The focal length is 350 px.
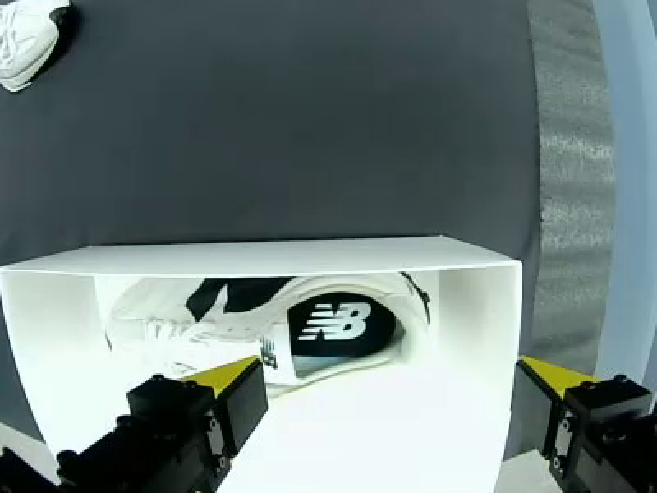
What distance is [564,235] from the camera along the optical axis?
12.66 inches

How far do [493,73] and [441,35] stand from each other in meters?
0.068

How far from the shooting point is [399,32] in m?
0.290

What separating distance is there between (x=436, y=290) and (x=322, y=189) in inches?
5.68

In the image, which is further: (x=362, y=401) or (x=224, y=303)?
(x=362, y=401)

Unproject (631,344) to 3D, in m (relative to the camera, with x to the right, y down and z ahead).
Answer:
(0.531, 0.189, 0.428)

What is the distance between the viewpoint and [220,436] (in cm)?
7.8

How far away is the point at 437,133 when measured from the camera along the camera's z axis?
30.5 centimetres

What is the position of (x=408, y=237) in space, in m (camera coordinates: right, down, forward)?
(0.074, -0.008, 0.316)

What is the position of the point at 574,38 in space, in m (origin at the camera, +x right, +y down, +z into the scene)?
(0.290, -0.259, 0.289)

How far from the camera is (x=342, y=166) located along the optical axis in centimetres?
30.8

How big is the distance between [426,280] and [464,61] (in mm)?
225

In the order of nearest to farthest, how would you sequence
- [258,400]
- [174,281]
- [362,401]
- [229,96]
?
[258,400] → [174,281] → [229,96] → [362,401]

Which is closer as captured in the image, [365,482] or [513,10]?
[513,10]

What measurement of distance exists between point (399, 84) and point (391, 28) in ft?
0.204

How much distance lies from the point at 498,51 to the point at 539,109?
0.255 feet

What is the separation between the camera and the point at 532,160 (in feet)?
1.014

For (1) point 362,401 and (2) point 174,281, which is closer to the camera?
(2) point 174,281

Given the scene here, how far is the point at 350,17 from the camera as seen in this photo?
287 millimetres

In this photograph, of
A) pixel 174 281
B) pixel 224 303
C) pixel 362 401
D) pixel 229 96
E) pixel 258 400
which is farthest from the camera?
pixel 362 401

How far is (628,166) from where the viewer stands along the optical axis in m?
0.391

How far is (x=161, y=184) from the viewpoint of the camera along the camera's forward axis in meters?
0.307

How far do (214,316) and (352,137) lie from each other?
0.633ft
